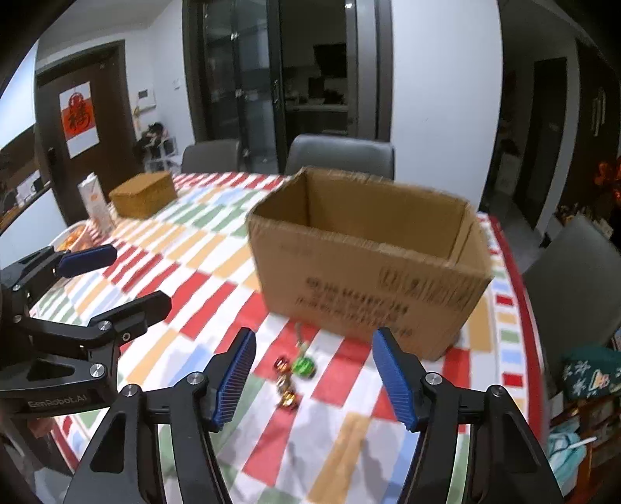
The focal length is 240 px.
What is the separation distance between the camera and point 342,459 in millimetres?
176

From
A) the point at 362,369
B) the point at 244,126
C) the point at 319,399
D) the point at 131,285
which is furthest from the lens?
the point at 244,126

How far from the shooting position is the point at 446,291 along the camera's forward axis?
0.171m

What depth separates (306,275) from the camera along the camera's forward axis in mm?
232

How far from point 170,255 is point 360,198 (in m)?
0.384

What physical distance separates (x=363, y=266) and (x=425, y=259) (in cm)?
5.2

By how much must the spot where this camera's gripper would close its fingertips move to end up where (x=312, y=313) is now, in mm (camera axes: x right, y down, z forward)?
(-3, 17, 145)

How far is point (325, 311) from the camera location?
0.848ft

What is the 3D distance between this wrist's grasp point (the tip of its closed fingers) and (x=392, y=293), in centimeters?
9.7

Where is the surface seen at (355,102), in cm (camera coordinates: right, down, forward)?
(27.0, -107.3, 127.4)

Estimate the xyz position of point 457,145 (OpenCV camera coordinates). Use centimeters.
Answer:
(77.0, -65.3, 98.8)

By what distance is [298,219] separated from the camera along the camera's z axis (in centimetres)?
33.1

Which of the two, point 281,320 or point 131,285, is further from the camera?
point 131,285

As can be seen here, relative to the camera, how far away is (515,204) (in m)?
2.242

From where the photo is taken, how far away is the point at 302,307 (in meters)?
0.272

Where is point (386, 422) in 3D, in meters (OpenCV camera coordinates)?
(0.075, 0.161, 0.202)

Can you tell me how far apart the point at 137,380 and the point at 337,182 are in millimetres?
385

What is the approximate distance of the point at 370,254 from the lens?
18.2 cm

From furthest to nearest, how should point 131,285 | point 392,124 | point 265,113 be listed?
1. point 265,113
2. point 392,124
3. point 131,285

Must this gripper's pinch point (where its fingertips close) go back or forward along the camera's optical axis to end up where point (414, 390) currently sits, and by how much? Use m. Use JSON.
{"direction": "back", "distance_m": 0.056}

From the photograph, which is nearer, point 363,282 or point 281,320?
point 363,282

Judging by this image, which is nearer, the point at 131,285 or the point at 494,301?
the point at 494,301

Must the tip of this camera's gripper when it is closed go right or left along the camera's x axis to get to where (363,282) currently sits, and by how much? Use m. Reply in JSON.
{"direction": "right", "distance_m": 0.042}

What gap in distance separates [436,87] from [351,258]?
125.7cm

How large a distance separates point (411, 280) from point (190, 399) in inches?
6.70

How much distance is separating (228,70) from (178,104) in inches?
21.93

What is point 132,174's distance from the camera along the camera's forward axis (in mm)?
1621
